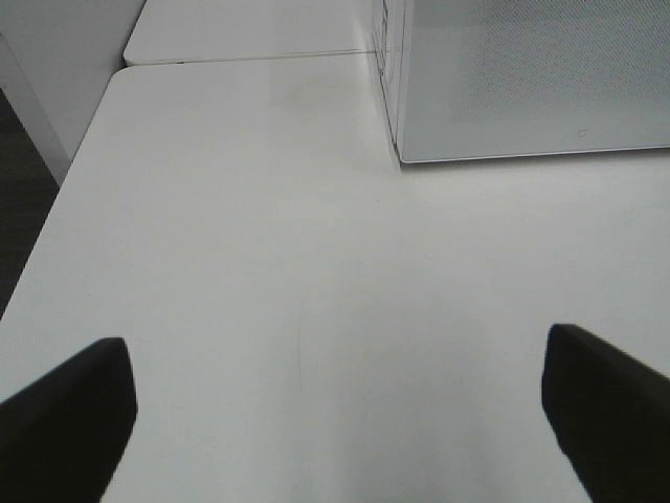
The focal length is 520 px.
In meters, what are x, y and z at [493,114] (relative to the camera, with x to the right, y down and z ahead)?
(0.151, -0.107, 0.489)

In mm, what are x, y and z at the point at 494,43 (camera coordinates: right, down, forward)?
(134, -154, 432)

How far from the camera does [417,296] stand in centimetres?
43.7

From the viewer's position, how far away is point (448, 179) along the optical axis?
531 mm

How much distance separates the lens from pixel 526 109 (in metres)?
0.487

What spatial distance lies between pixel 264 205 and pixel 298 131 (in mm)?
122

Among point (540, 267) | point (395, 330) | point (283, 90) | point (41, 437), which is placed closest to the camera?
point (41, 437)

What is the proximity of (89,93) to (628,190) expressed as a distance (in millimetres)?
607

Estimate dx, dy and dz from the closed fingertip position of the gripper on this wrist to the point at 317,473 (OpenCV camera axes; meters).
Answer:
(-0.010, 0.130, 0.224)

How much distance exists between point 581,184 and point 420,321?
0.765ft

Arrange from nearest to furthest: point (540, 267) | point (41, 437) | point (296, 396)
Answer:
point (41, 437) → point (296, 396) → point (540, 267)

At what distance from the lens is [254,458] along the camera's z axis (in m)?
0.353

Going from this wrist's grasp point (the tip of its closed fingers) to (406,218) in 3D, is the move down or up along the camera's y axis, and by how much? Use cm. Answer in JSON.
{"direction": "up", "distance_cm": 4.2}

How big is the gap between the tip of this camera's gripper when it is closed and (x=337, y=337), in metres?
0.297

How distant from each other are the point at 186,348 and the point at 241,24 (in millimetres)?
539

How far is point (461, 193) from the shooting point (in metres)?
0.516

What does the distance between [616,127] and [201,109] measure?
0.456 metres

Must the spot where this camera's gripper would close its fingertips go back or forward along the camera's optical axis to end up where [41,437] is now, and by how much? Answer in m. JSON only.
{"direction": "back", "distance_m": 0.035}

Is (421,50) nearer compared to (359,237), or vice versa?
(421,50)

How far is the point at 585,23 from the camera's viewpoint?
1.394 ft

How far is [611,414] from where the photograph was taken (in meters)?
0.095

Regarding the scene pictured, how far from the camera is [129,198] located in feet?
1.747

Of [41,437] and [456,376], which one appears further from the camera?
[456,376]

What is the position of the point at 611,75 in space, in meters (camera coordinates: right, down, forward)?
(0.247, -0.135, 0.463)

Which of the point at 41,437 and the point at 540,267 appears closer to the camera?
the point at 41,437

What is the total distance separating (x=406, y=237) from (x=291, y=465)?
22.2 centimetres

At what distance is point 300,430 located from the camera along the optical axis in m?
0.365
